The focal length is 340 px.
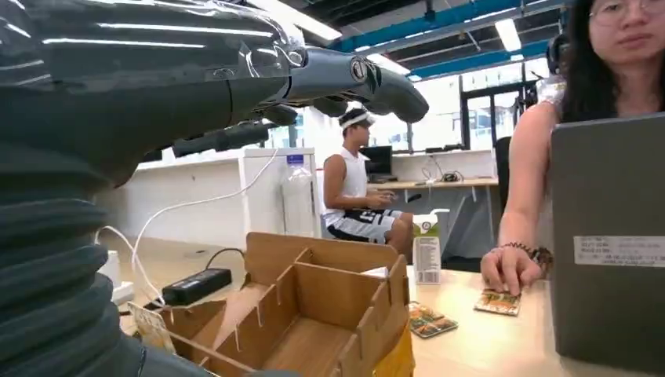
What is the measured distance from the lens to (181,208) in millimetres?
971

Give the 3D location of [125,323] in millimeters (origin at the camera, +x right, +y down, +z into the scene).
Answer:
(-318, 198, 498)

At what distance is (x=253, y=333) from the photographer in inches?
10.82

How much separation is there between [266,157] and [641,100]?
2.103ft

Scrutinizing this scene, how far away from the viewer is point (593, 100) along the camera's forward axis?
585 millimetres

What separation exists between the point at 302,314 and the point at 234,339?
0.07 meters

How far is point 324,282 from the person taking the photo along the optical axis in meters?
0.29

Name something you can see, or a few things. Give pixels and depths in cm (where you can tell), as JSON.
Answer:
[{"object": "box", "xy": [314, 298], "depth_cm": 29.9}, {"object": "card", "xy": [151, 325]}]

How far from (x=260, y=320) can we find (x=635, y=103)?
0.67 m

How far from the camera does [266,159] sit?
0.61m

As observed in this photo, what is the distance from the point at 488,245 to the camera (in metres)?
2.03

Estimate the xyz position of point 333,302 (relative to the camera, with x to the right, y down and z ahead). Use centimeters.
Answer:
(-0.4, 9.6, 28.7)

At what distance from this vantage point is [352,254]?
0.985 ft

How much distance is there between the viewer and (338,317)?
28.7 cm
